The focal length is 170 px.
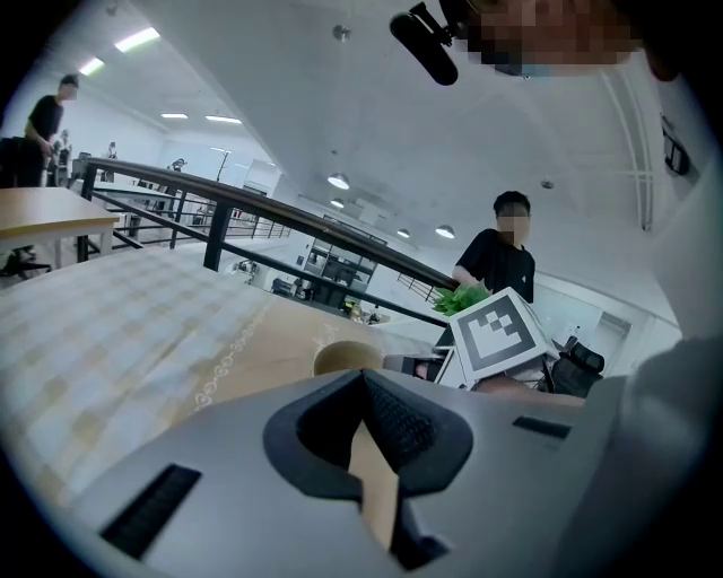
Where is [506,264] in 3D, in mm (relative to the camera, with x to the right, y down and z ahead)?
(782, -109, 743)

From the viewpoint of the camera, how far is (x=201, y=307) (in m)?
0.26

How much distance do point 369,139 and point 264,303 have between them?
156.97 inches

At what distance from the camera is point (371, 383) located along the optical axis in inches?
3.64

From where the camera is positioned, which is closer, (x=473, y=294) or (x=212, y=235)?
(x=473, y=294)

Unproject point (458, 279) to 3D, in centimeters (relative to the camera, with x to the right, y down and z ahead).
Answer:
(49.9, -2.9, 79.6)

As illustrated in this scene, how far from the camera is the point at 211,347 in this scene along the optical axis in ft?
0.67

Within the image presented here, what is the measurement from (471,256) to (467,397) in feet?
3.16

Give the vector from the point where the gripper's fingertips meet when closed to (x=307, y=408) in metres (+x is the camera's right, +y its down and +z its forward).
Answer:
(-0.029, -0.003, -0.050)

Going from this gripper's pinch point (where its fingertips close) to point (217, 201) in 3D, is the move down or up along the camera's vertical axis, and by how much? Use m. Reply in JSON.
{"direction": "up", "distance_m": 0.390}

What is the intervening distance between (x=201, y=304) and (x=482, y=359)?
44.6 centimetres

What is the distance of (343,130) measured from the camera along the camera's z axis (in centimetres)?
280.7

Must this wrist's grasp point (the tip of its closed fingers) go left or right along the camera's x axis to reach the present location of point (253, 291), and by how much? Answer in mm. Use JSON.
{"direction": "left", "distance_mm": 300}

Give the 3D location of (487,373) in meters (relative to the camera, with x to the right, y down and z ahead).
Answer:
(0.094, 0.065, 0.101)

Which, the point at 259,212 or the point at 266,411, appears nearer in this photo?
the point at 266,411

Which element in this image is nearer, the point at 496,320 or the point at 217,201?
the point at 496,320

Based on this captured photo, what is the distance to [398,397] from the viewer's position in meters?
0.07

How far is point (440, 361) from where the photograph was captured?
0.533 ft

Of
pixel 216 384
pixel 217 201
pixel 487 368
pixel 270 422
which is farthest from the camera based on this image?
pixel 217 201

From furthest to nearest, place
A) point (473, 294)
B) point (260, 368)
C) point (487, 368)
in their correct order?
point (473, 294), point (260, 368), point (487, 368)

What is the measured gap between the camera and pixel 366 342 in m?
0.43

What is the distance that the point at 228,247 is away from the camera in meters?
0.62

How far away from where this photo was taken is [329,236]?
0.64 m

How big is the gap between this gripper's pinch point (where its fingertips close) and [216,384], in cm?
20.7

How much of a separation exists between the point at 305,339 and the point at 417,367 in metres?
0.24

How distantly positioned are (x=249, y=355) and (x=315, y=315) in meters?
0.23

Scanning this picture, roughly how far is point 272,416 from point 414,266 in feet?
2.41
